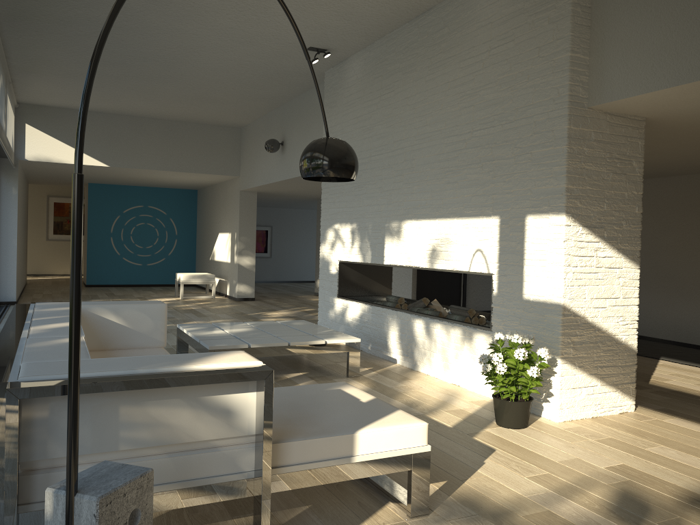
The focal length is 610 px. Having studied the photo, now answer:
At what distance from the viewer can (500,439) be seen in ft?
11.0

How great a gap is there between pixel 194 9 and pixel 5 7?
1.68 m

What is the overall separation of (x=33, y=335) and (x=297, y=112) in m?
6.19

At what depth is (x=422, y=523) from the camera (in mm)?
2321

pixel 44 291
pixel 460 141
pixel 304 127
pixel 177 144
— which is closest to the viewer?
pixel 460 141

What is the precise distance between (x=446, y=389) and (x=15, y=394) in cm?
336

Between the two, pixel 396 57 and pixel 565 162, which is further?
pixel 396 57

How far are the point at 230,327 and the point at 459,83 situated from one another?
2.81 m

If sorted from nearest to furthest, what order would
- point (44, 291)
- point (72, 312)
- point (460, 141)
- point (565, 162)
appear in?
point (72, 312) → point (565, 162) → point (460, 141) → point (44, 291)

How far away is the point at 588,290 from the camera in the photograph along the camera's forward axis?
381 cm

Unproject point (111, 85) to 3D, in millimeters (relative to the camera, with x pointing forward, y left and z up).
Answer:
(7943, 3131, 2213)

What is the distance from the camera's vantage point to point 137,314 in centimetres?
378

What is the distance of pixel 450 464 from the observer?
2.97m

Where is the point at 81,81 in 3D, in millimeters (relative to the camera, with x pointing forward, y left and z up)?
(7769, 3439, 2217)

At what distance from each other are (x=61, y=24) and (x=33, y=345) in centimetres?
450

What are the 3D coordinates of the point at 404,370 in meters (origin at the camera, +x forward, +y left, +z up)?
(5.18, -0.46, -0.99)

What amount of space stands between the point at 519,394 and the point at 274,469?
196cm

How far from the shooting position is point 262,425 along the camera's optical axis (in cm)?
200

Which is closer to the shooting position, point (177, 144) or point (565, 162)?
point (565, 162)

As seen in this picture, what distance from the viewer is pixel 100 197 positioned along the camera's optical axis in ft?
42.2

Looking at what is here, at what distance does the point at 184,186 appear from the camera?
13.1 metres

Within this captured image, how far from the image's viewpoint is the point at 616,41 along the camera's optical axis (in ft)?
11.7

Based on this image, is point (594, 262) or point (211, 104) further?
point (211, 104)
